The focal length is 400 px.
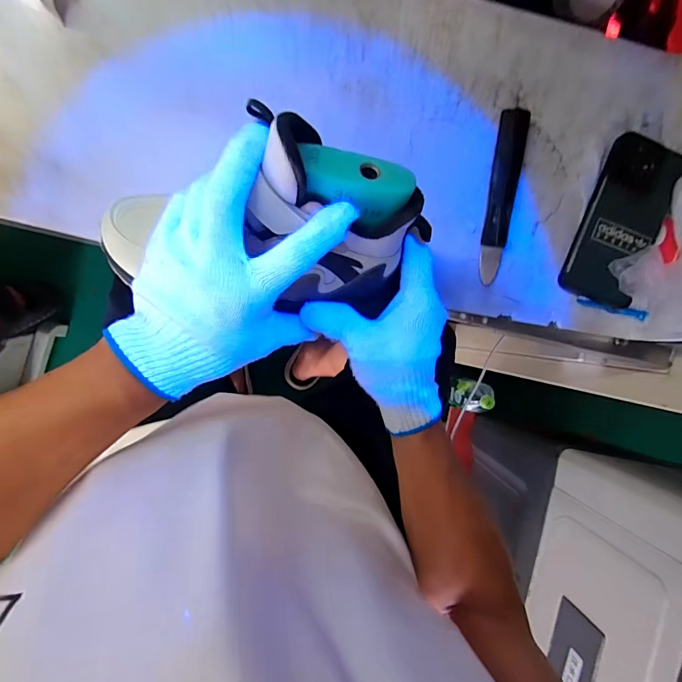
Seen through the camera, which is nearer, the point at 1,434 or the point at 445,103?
the point at 1,434

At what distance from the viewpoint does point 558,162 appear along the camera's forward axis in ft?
1.39

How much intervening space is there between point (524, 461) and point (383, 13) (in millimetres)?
784

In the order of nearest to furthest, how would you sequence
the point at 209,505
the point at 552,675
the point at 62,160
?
the point at 209,505, the point at 552,675, the point at 62,160

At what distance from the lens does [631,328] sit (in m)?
0.44

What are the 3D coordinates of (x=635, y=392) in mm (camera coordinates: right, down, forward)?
(378, 68, 510)

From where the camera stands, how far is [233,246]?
253mm

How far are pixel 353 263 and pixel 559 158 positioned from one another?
0.28 meters

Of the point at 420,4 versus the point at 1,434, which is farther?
the point at 420,4

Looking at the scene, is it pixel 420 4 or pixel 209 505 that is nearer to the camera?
pixel 209 505

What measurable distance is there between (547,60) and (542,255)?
18.9 cm

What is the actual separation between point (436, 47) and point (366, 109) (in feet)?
0.29

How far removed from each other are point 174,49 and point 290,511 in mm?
421

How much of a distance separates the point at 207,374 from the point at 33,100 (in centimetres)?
29.8

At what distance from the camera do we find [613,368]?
547mm

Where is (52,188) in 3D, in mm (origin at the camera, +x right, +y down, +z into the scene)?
(-258, -136, 361)

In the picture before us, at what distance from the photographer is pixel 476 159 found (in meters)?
0.41

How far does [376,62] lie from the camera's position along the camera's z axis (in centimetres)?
39.5

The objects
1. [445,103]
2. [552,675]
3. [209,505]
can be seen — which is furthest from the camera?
[445,103]

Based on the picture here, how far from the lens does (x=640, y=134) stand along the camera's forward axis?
0.42 meters

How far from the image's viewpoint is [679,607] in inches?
18.49

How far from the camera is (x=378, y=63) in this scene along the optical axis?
15.53 inches

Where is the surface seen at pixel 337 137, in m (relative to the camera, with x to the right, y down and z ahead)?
(-0.004, -0.199, 0.399)
